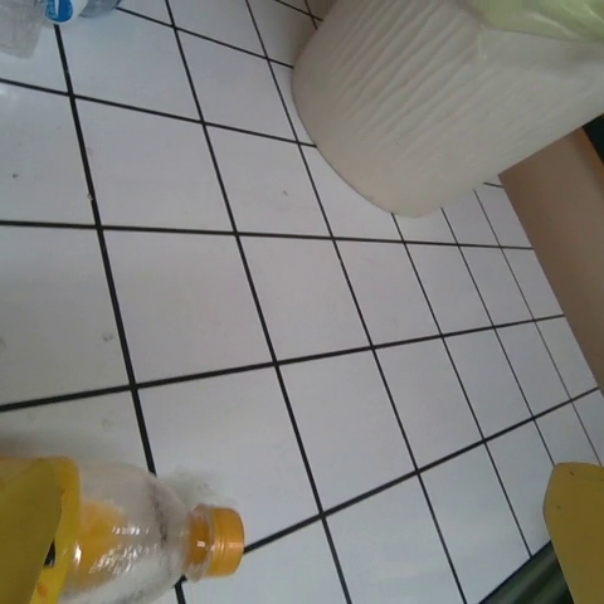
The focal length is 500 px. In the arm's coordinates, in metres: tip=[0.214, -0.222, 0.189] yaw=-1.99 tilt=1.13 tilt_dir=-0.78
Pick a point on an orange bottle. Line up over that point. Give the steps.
Orange bottle: at (127, 548)
Spot straight below the gripper: (94, 541)
Offset right in the picture ~ 0.012 m
Offset up in the picture ~ -0.001 m
Picture right, in the arm's axes = (cos(yaw), sin(yaw)) = (cos(-1.99), sin(-1.99)) = (-0.407, -0.913)
Picture up, in the arm's axes = (-sin(yaw), cos(yaw)) = (0.913, -0.407)
Move = offset right * picture right + offset up * picture up = 0.012 * (-0.407, -0.913) + (-0.001) * (0.913, -0.407) = (-0.006, -0.011) m
Goal = tip + move = (0.214, -0.222) + (-0.006, -0.011) = (0.208, -0.233) m
Distance to move = sqrt((-0.006)**2 + (-0.011)**2) = 0.013 m
Lined up before the move (within 0.02 m)? 0.013 < 0.02, so yes
